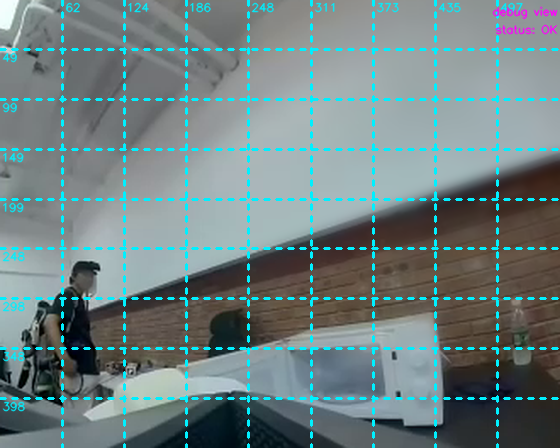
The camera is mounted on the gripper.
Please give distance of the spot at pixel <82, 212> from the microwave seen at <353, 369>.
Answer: 4629 millimetres
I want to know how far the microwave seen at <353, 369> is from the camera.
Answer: 768 millimetres
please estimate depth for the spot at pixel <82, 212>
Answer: 3604 millimetres
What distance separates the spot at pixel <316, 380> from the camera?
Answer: 774 millimetres
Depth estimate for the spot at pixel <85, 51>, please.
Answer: 1636 millimetres
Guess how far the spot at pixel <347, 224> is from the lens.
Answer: 1146 millimetres
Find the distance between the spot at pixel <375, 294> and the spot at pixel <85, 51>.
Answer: 2758 millimetres
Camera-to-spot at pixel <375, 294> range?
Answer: 1111 millimetres
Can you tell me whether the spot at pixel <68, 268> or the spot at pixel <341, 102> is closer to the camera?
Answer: The spot at pixel <341, 102>
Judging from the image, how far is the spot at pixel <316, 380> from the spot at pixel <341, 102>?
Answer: 1226 millimetres
